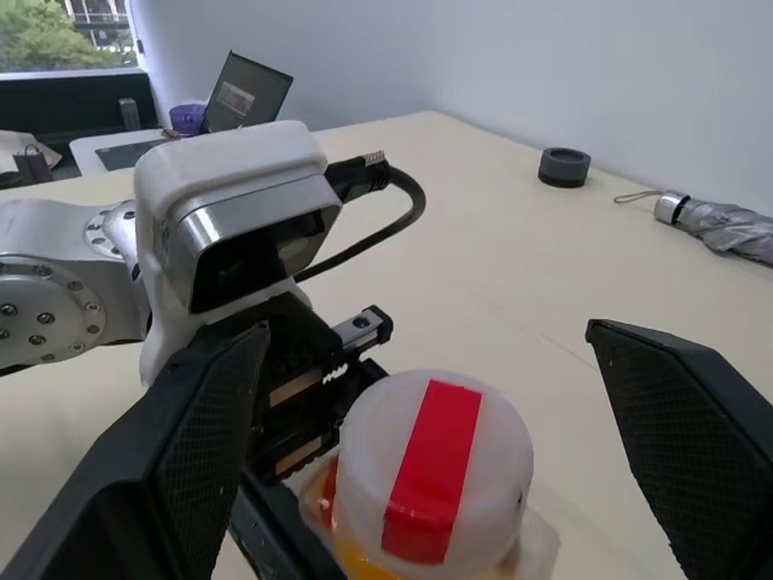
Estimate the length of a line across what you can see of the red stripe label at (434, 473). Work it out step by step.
True size ≈ 1.4 cm
Edges: (401, 464), (463, 481)
Size in pixels = √((463 - 401)² + (481 - 464)²) = 64 px
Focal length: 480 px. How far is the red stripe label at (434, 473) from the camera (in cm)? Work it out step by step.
Depth = focal length × true size / size in pixels = 480 × 1.4 / 64 = 10.5 cm
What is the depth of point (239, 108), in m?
1.153
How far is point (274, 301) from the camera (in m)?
0.158
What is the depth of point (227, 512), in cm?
7.6
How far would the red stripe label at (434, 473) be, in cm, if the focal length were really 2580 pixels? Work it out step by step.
Depth = focal length × true size / size in pixels = 2580 × 1.4 / 64 = 56.4 cm
